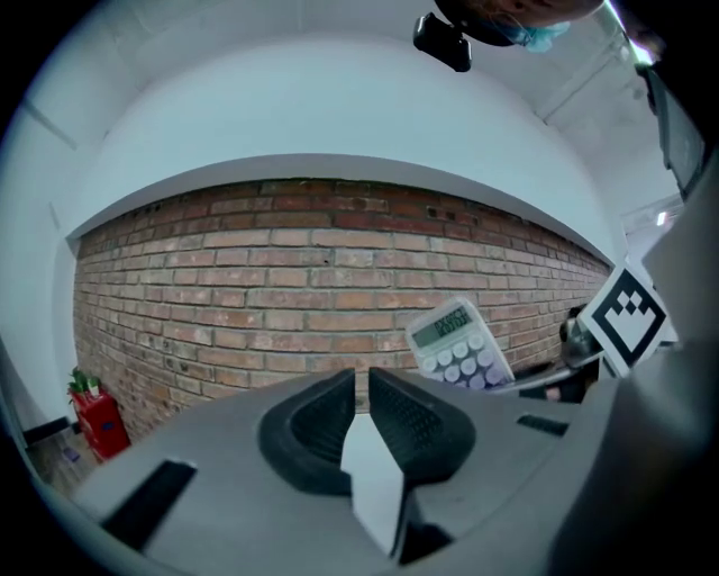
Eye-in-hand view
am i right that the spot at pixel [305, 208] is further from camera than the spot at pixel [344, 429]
Yes.
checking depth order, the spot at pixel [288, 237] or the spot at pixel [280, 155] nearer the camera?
spot at pixel [280, 155]
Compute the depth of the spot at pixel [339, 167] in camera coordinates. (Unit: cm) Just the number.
38.6
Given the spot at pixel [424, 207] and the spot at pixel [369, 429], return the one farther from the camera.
spot at pixel [424, 207]
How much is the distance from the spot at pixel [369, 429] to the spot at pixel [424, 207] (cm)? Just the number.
66.6
